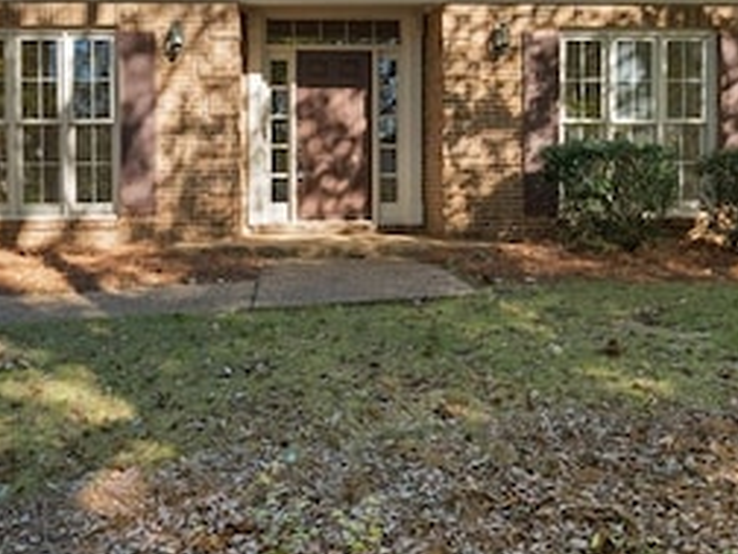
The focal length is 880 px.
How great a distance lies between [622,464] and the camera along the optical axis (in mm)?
3781

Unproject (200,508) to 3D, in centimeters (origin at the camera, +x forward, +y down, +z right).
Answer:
(337, 86, -65)

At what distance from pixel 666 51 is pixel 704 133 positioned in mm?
1052

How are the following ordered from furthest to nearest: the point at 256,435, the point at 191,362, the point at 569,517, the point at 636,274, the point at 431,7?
the point at 431,7
the point at 636,274
the point at 191,362
the point at 256,435
the point at 569,517

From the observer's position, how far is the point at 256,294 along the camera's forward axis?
7052mm

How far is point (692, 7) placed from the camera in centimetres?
1024

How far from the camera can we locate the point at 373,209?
11.0 m

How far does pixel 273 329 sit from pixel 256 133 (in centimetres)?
524

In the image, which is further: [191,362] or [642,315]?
[642,315]

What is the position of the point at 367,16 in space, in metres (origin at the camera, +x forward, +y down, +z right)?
(10.52, -3.20, -0.04)

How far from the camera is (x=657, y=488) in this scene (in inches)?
141

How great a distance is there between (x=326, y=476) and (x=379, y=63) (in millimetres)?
8061

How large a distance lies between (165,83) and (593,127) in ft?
16.1

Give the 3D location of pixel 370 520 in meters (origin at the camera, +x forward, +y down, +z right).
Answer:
(3.25, 0.86, -0.01)

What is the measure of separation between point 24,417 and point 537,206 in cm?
692

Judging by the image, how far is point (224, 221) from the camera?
31.9 ft

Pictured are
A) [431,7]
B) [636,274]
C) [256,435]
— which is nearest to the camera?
[256,435]

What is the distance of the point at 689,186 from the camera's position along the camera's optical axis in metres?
10.5

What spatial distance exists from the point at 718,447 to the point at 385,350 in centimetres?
201

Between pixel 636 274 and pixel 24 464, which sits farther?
pixel 636 274

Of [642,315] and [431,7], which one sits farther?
[431,7]

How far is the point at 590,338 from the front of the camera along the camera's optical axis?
5713mm

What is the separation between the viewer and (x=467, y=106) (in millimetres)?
9989
